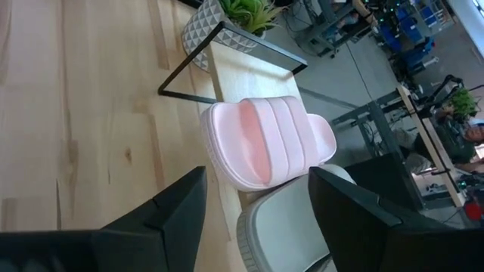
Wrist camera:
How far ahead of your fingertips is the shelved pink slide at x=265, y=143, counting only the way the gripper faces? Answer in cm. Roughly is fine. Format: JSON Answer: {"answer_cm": 14}
